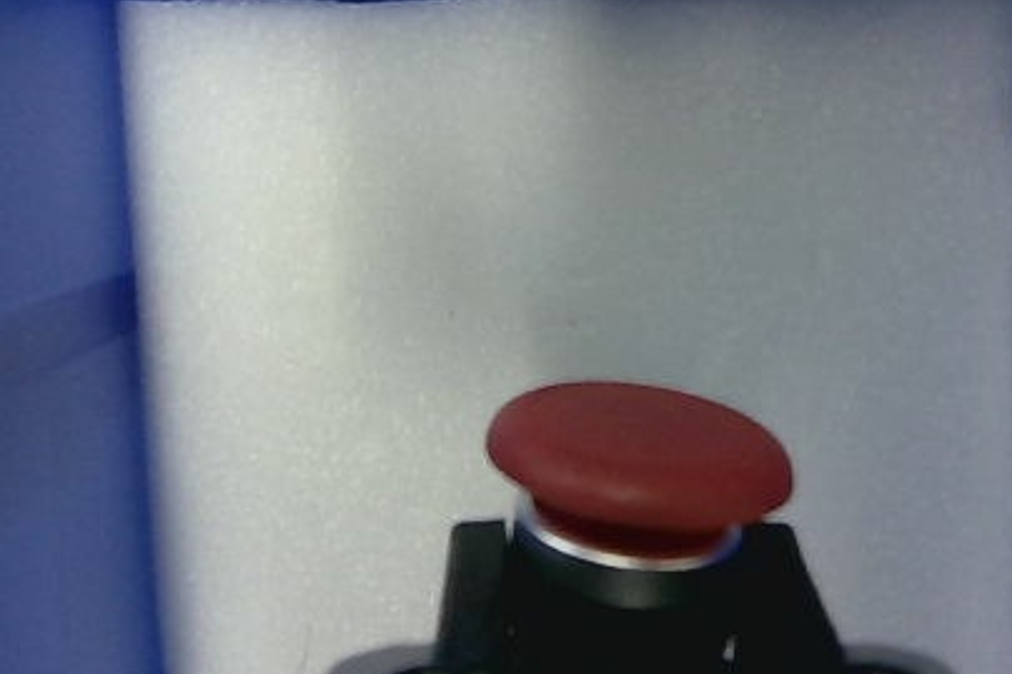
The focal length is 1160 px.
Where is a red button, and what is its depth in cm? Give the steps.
Location: (632, 469)
Endpoints: (489, 450), (789, 490)
Apparent size = √((789 − 489)² + (490 − 450)²) = 303 px
True size ≈ 3.8 cm
Distance = focal length × true size / apparent size = 1160 × 3.8 / 303 = 14.5 cm
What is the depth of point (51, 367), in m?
0.206
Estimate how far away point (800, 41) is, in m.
0.215
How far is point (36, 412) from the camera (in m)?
0.204
